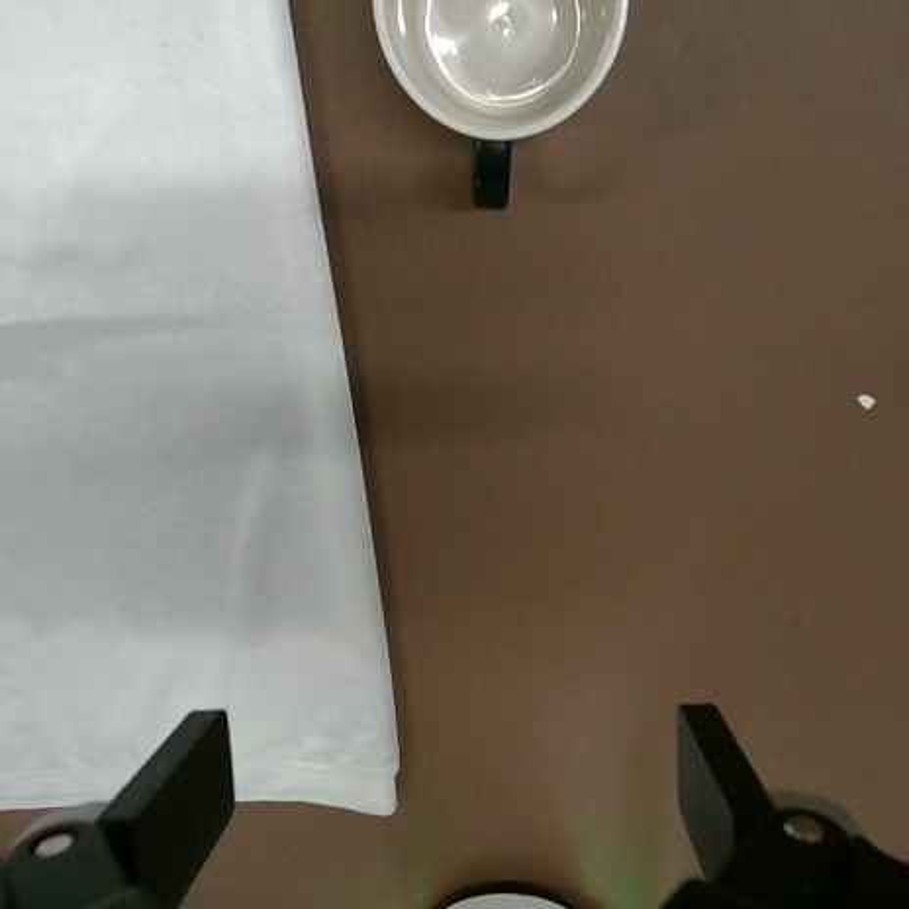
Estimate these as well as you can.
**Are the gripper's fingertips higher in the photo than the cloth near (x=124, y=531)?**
no

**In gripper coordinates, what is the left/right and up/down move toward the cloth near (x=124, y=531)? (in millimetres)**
left 226 mm and down 33 mm

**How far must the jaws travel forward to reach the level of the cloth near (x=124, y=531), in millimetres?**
approximately 310 mm

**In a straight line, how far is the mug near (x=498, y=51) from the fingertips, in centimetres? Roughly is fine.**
approximately 32 cm

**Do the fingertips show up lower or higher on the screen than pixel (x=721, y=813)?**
higher

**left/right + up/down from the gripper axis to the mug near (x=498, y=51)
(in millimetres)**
right 9 mm and up 222 mm

